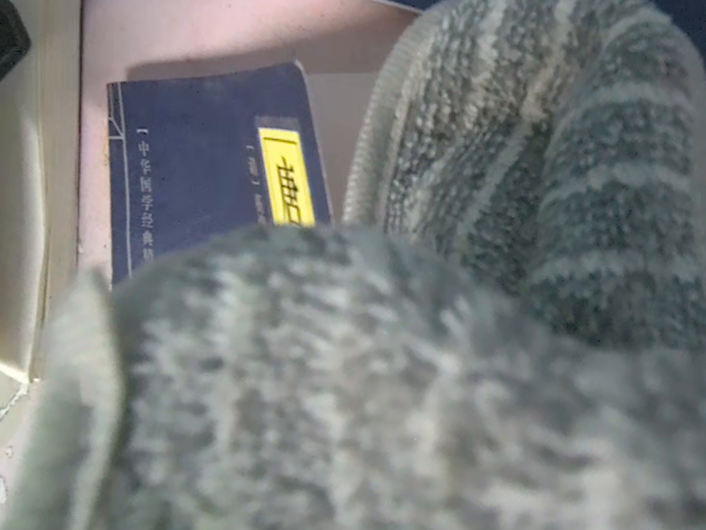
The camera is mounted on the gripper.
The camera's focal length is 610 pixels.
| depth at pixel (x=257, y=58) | 7.7 in |
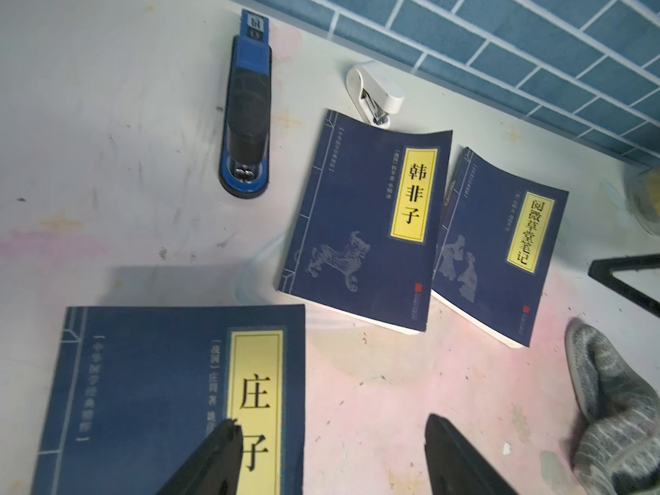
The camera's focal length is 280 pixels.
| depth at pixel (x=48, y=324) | 6.9 in |
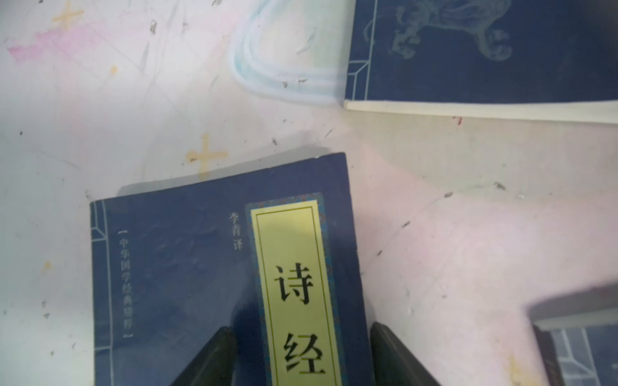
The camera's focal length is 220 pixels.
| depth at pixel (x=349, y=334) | 3.4 in |
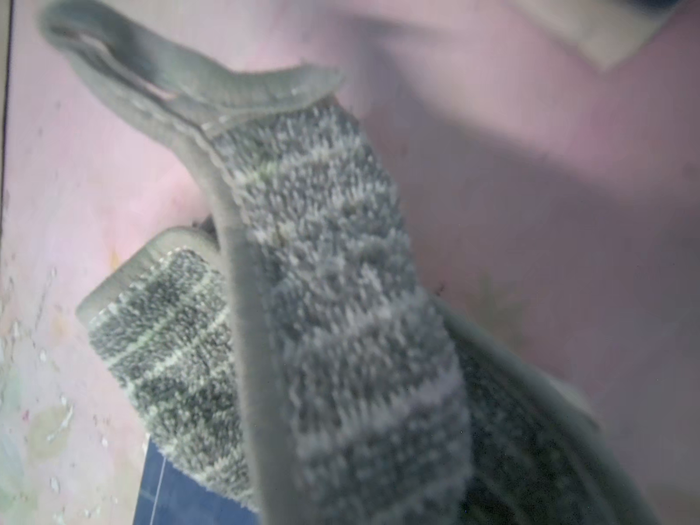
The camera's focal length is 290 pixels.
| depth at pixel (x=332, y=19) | 3.5 in |
